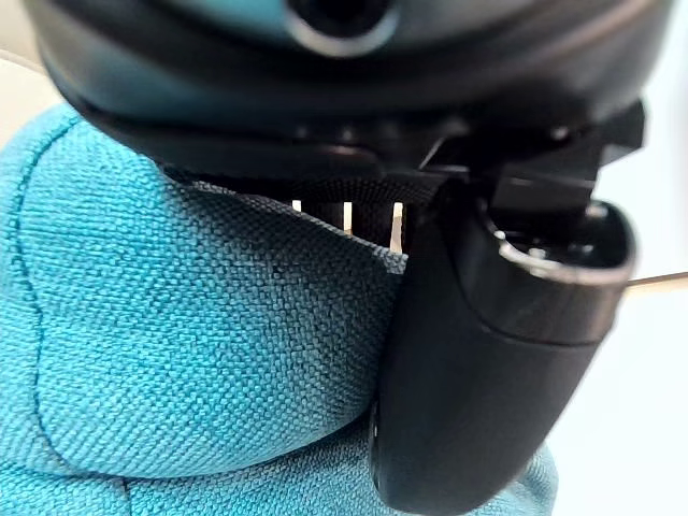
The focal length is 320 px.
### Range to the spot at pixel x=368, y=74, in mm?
Approx. 42 millimetres.

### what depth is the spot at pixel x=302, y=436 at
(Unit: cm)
Approx. 6.8 centimetres.

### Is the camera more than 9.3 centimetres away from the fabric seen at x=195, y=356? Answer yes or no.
No.

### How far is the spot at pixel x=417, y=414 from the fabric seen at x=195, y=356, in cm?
Approx. 4.3 centimetres.

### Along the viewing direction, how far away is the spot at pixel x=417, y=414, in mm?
Approx. 61 millimetres.

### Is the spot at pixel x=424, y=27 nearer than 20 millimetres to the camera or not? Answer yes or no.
No.

